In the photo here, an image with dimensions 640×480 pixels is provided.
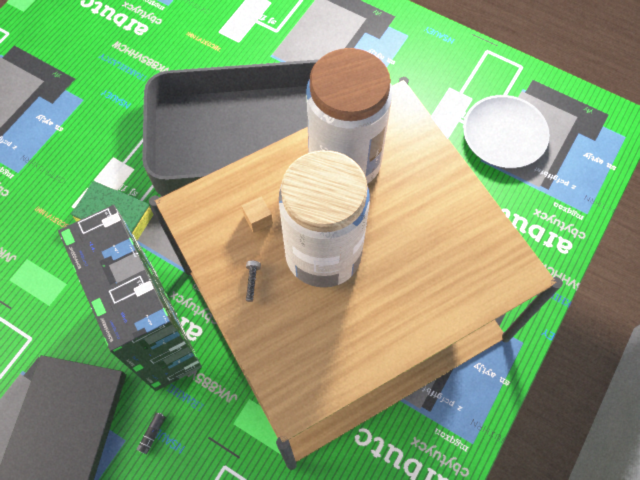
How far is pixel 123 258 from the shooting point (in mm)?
727

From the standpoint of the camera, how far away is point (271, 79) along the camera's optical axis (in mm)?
1042

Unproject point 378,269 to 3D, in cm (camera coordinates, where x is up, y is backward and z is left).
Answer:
(-3.1, -71.3, -6.2)

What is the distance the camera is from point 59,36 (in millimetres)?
1110

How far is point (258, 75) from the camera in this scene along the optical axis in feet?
3.381

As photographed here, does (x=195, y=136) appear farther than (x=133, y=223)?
Yes

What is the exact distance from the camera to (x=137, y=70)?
1082 millimetres

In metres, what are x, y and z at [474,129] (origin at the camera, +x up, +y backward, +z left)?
(0.168, -1.026, -0.235)

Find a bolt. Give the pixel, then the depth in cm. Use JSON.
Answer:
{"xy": [252, 278], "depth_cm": 69.7}

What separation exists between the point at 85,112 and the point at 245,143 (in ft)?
0.847

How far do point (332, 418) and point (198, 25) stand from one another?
67.4 centimetres

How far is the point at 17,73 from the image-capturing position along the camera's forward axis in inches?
42.51

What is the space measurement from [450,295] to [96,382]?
0.464 meters

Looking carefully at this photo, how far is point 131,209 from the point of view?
94.5cm

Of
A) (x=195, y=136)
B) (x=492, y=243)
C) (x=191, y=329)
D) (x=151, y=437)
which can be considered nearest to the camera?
(x=492, y=243)

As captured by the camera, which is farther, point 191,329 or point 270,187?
point 191,329

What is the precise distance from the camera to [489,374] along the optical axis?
0.884 metres

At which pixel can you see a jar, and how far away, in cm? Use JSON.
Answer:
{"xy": [324, 217], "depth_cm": 57.1}

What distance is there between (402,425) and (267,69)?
1.805ft
